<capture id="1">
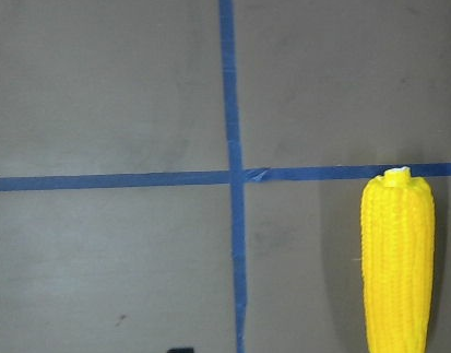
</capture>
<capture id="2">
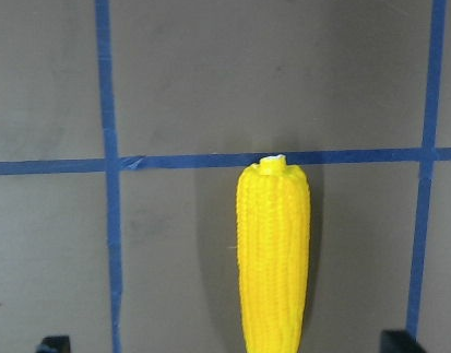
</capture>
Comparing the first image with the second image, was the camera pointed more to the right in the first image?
no
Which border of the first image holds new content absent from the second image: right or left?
left
